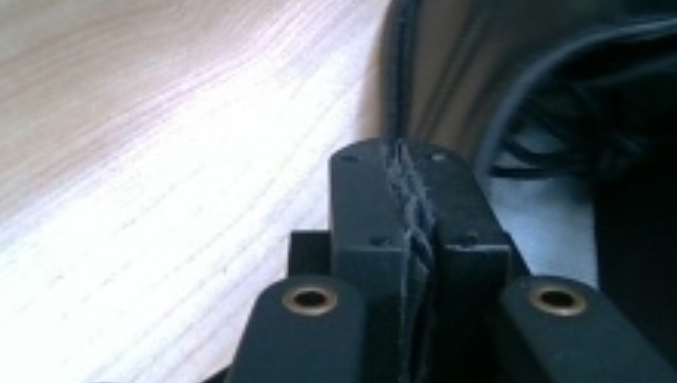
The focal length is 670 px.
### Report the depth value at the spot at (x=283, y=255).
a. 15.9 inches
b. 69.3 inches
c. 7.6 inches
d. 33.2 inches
c

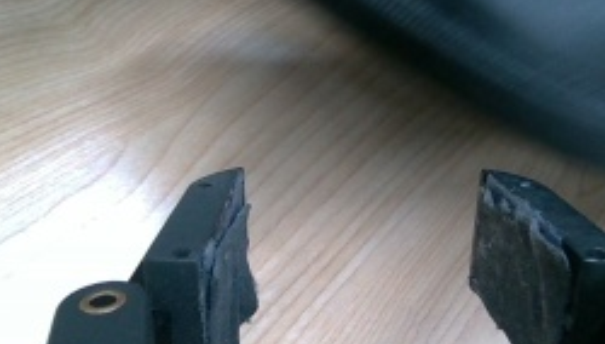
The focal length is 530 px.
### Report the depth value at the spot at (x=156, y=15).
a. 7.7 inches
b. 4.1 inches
a

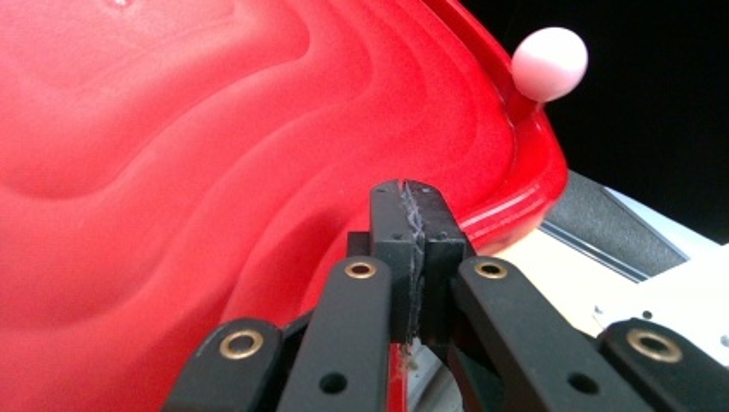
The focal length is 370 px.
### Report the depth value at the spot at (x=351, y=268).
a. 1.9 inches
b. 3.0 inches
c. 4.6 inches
b

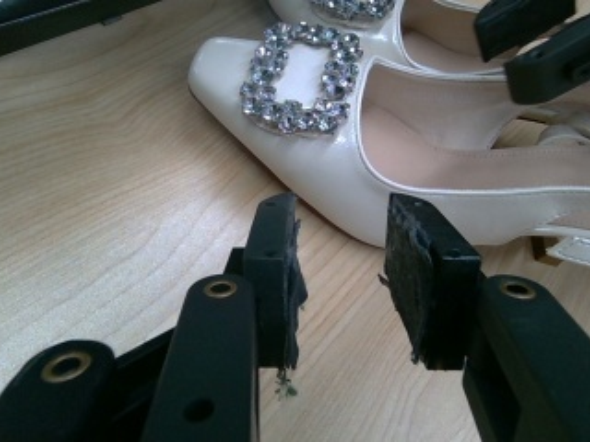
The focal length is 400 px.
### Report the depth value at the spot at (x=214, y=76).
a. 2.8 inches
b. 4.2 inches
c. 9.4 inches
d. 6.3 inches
d

